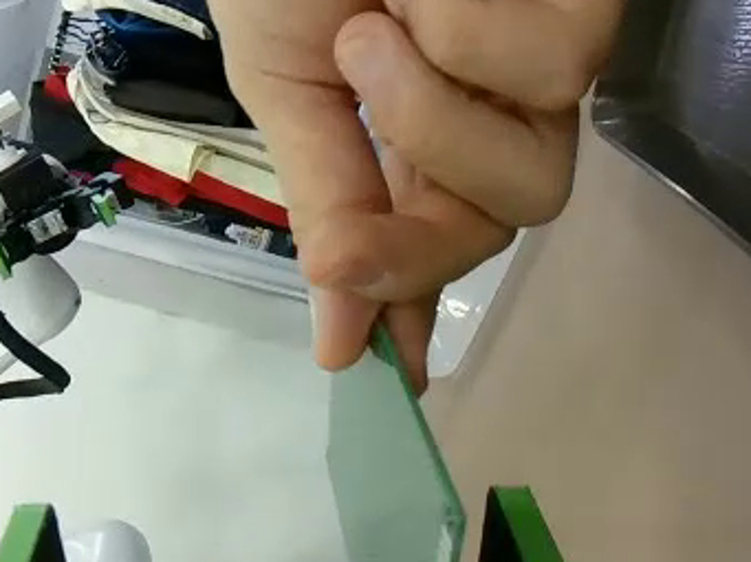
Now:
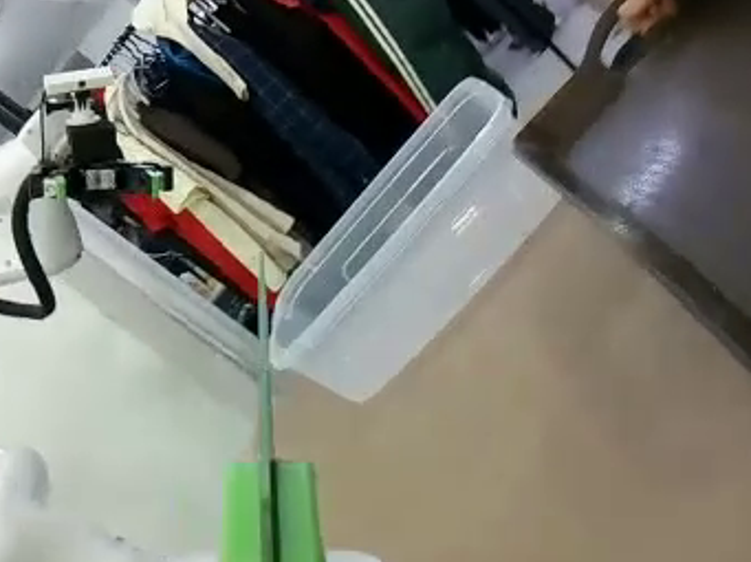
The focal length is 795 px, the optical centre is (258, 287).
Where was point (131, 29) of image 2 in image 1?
[67, 14]
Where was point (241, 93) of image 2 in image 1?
[202, 33]
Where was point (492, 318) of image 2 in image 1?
[573, 236]
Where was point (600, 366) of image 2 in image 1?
out of view
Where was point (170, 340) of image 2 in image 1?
[234, 309]
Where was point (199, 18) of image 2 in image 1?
out of view
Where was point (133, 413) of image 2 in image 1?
[224, 397]
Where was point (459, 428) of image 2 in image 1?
[581, 409]
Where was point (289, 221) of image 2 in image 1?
hidden
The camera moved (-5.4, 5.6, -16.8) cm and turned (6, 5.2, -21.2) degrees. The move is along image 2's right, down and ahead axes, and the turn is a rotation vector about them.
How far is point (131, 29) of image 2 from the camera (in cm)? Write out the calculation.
Same point in image 1: (67, 14)
Lens distortion: too large to triangulate
Depth by eye ~ 199.6 cm
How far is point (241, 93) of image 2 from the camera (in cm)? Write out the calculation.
Same point in image 1: (202, 33)
Lens distortion: too large to triangulate
Depth by eye ~ 185.9 cm
